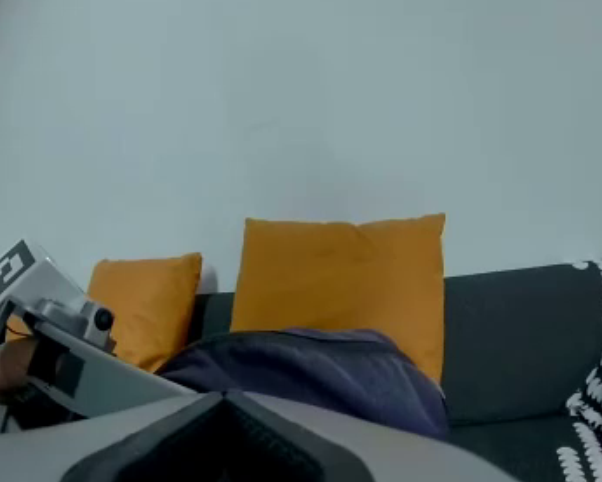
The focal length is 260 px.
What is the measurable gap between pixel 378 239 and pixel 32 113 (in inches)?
48.70

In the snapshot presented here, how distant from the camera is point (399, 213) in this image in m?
0.55

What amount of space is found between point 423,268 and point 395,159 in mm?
238

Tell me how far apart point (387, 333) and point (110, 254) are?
31.34 inches

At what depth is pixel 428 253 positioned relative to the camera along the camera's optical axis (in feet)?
1.38

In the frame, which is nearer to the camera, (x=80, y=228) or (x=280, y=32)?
(x=280, y=32)

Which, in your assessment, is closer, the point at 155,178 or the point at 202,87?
the point at 202,87

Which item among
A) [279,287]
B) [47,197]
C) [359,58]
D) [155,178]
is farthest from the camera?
[47,197]

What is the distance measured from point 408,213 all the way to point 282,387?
491 millimetres

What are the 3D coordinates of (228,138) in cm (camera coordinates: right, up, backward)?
(-15.6, 23.9, -57.1)

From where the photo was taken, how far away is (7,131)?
2.122 ft

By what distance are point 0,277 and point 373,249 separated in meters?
0.46

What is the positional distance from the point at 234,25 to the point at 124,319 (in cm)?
73.3

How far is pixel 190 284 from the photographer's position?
55.8 cm

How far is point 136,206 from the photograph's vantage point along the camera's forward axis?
0.64 metres

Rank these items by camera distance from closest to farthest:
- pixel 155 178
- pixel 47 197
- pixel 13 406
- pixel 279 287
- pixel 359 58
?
pixel 13 406 < pixel 279 287 < pixel 359 58 < pixel 155 178 < pixel 47 197

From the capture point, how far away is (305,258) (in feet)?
1.53

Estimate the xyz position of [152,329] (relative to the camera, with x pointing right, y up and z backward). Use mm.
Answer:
(-311, -191, -478)

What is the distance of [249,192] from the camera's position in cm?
59.1

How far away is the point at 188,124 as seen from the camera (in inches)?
22.57

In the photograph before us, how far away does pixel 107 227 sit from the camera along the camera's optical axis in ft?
2.19

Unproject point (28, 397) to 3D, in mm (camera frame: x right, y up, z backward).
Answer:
(-150, -91, -82)

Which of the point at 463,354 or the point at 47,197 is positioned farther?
the point at 47,197
